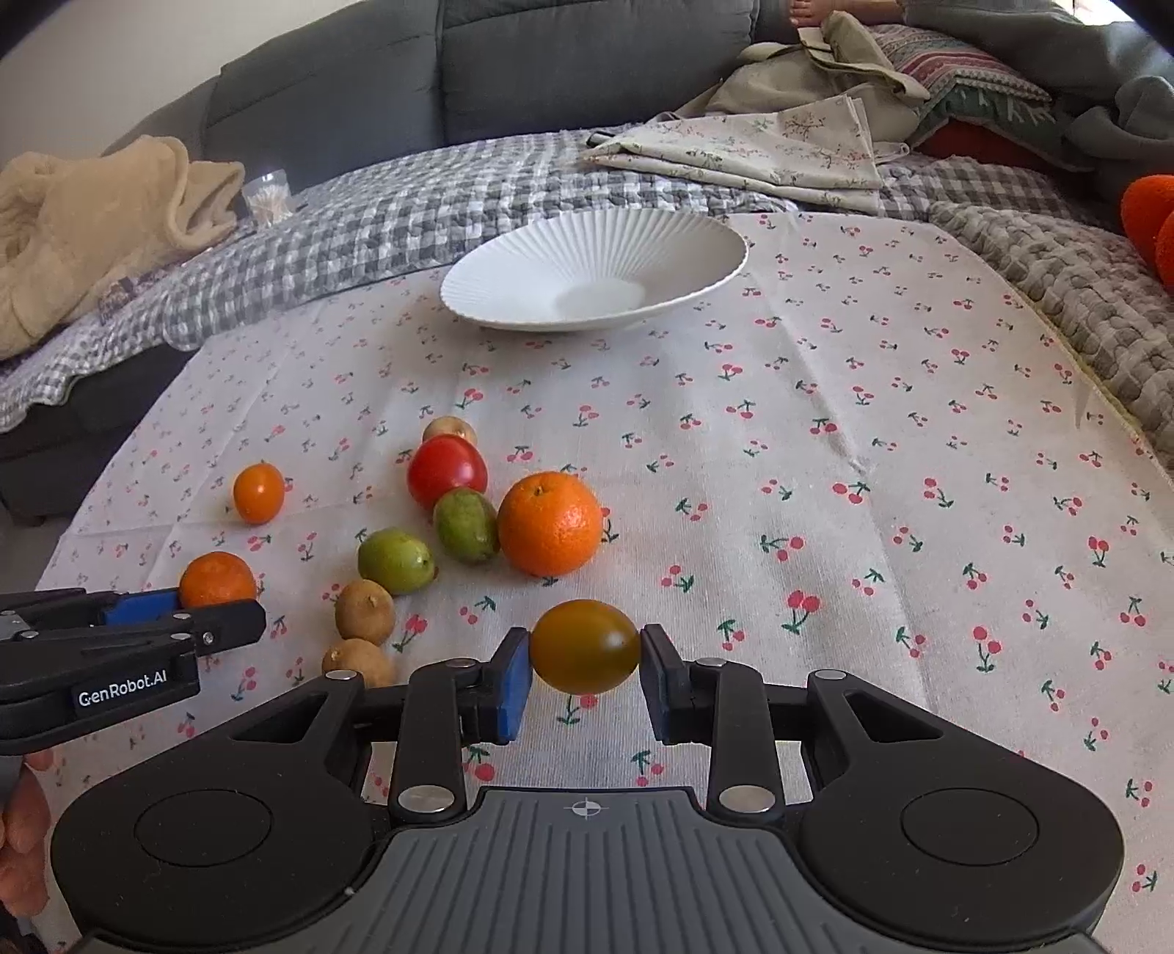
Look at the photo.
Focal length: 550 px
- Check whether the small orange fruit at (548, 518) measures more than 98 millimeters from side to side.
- no
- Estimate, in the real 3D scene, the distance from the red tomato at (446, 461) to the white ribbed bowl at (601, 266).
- Going straight from the red tomato at (446, 461) to the white ribbed bowl at (601, 266) covers 246 millimeters.
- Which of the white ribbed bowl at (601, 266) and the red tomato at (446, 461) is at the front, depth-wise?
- In the depth comparison of the white ribbed bowl at (601, 266) and the red tomato at (446, 461), the closer one is the red tomato.
